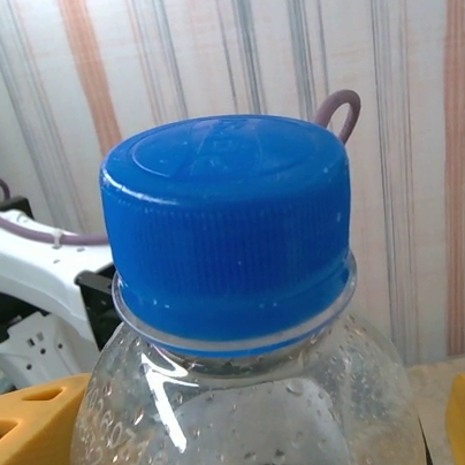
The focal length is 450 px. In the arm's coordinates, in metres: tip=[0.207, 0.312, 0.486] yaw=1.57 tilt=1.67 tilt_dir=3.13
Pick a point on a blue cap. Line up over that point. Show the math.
Blue cap: at (227, 234)
Going straight down, the gripper lands at: (279, 394)
Gap right in the image: about -0.002 m
Gap up in the image: about -0.016 m (measured in the arm's xy plane; from this camera angle, the point appears above the landing spot)
Image right, in the arm's axes = (cos(yaw), sin(yaw)) = (cos(1.57), sin(1.57)) = (0.001, 1.000)
Image up, in the arm's axes = (-sin(yaw), cos(yaw)) = (-1.000, 0.001)
Move = gap right * image right + gap up * image up = -0.002 * (0.001, 1.000) + (-0.016) * (-1.000, 0.001) = (0.016, -0.002) m
Goal = tip + move = (0.207, 0.312) + (0.016, -0.002) = (0.223, 0.310) m
Distance to move = sqrt(0.016^2 + (-0.002)^2) = 0.016 m
Lined up before moving (within 0.02 m)? 0.016 < 0.02, so yes
